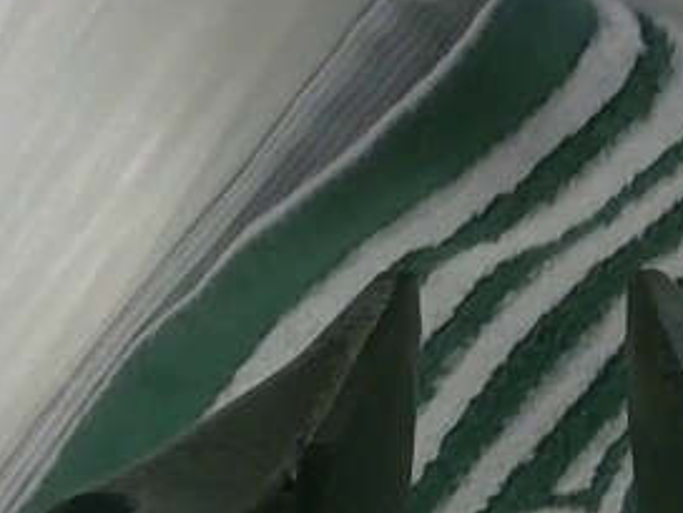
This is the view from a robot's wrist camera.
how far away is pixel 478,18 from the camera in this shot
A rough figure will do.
about 6 inches
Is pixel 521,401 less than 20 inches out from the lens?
yes
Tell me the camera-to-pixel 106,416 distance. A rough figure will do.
about 8 inches
